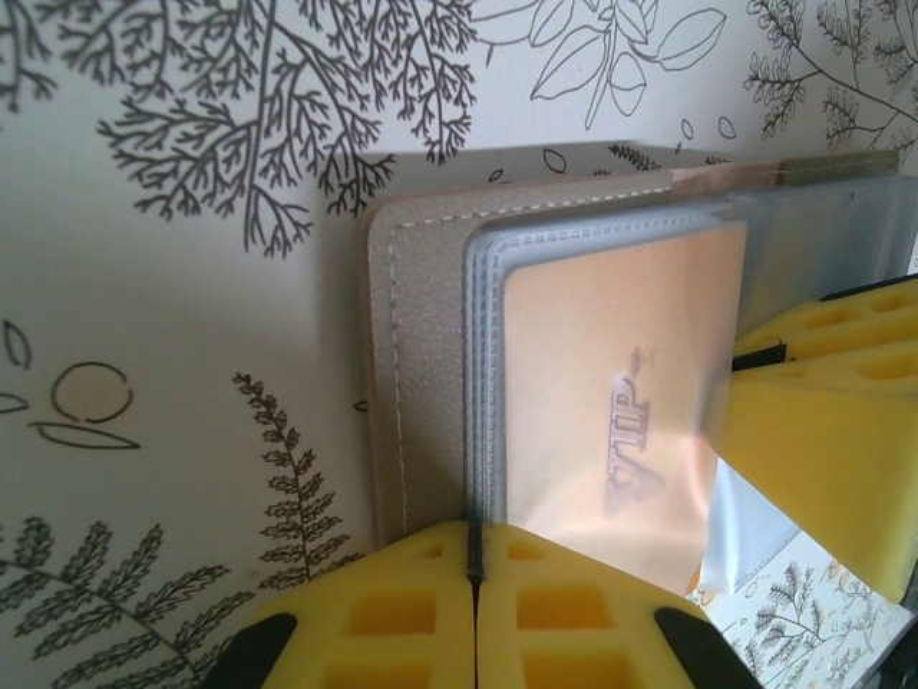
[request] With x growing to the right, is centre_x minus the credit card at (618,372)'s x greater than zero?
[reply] No.
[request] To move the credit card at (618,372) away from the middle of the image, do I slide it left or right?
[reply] Right.
